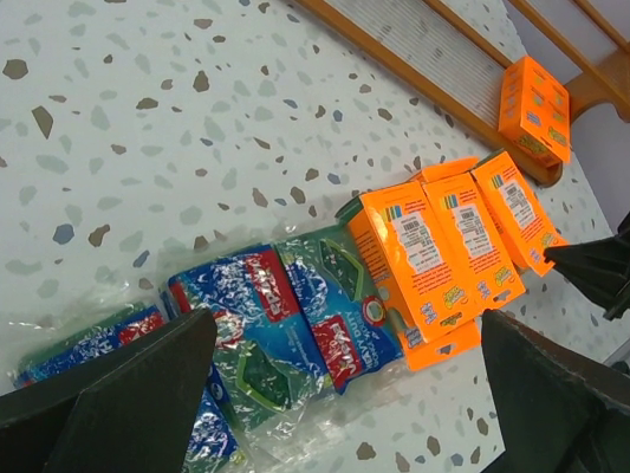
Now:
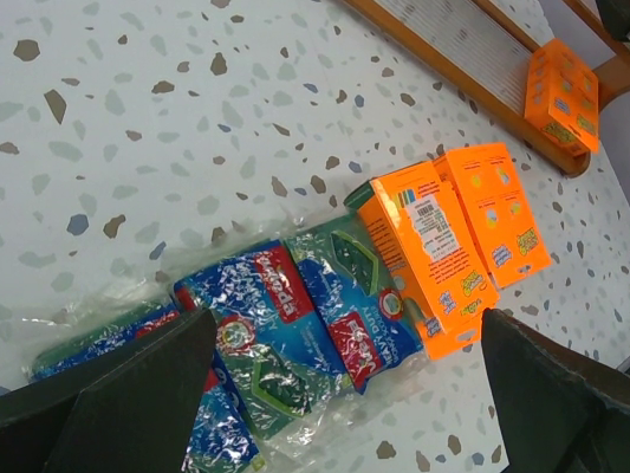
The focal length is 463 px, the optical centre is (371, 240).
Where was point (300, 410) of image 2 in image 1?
[282, 406]
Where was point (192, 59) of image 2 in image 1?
[175, 77]
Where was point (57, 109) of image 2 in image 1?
[44, 124]
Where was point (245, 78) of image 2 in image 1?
[226, 95]
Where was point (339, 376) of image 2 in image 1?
[321, 376]
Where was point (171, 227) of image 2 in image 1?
[155, 236]
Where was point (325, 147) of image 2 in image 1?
[305, 159]
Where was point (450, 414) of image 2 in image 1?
[429, 416]
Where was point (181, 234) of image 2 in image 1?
[164, 243]
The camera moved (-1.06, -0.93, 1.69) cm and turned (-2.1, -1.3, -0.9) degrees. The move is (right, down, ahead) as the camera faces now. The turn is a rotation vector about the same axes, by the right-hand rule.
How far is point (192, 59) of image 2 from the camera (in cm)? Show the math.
In image 1: (175, 77)
Lens distortion: small
Corrected for the turn = (175, 77) rotated by (2.1, 1.3, 0.9) degrees = (187, 56)
Disparity in x = 187 - 192 = -5 px, too small to triangulate
Depth ≈ 39.8 cm
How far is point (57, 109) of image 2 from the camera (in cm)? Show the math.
In image 1: (44, 124)
Lens distortion: small
Corrected for the turn = (44, 124) rotated by (2.1, 1.3, 0.9) degrees = (58, 103)
Disparity in y = 103 - 109 = -6 px, too small to triangulate
Depth ≈ 32.8 cm
